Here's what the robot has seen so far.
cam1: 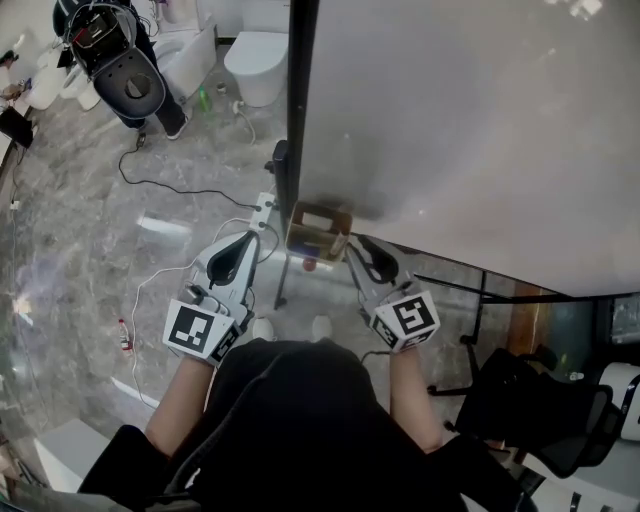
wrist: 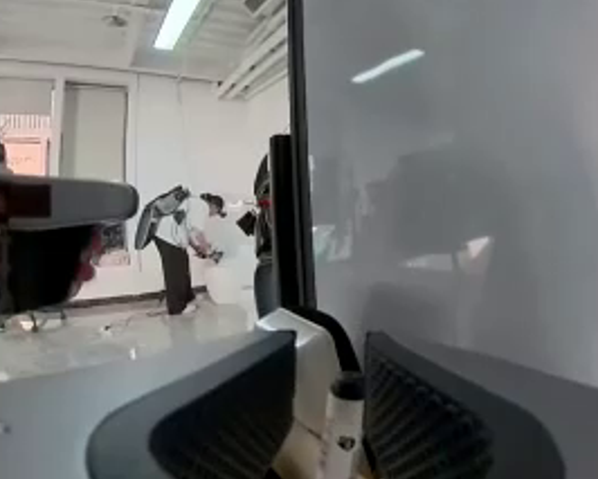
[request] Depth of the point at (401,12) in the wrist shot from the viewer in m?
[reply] roughly 0.152 metres
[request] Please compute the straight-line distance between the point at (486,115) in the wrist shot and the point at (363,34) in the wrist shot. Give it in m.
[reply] roughly 0.100 metres
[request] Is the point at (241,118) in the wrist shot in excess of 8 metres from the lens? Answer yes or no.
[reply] no
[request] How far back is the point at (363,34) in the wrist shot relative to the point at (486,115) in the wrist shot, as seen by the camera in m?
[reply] roughly 0.052 metres
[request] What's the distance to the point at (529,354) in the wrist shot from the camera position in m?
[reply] roughly 0.130 metres
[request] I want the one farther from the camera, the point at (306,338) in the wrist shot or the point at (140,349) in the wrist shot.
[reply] the point at (140,349) in the wrist shot
